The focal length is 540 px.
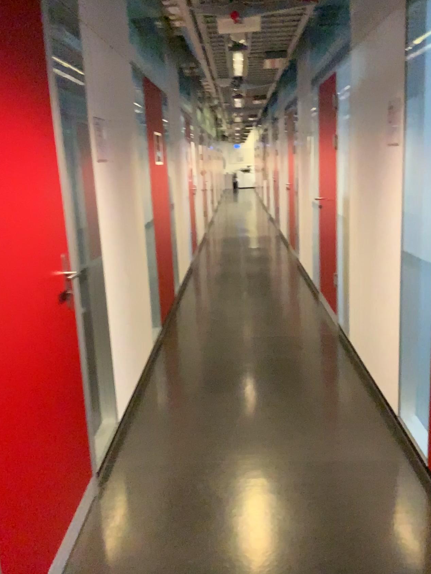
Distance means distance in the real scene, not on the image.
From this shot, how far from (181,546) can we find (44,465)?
2.10 ft

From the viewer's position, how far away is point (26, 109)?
186 cm

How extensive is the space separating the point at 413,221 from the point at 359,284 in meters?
0.87

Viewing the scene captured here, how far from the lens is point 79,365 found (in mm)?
2570

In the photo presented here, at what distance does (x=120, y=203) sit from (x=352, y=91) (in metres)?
1.59

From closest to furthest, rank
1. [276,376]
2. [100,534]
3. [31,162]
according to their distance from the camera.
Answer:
[31,162], [100,534], [276,376]

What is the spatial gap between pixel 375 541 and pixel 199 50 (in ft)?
11.4

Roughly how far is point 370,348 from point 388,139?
1.27 meters

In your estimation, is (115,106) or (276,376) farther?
(276,376)

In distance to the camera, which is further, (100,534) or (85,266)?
(85,266)

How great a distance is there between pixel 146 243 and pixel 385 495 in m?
2.62

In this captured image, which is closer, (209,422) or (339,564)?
(339,564)

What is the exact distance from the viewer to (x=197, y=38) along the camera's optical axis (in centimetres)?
368

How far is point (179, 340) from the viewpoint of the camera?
4502 mm

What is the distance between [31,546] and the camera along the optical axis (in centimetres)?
179

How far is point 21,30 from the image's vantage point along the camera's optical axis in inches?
72.1

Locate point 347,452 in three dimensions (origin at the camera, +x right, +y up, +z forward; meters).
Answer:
(0.65, -0.82, 2.71)

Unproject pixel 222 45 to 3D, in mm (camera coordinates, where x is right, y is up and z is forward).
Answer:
(52, 1794, 3966)

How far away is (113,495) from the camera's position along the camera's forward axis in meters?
2.44

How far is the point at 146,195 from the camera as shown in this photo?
4.34m

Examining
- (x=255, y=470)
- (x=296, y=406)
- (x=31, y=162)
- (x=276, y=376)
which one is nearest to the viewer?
(x=31, y=162)

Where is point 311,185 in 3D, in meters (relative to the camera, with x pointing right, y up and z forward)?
(0.88, 0.93, 4.96)

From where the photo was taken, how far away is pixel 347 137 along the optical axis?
3435 millimetres
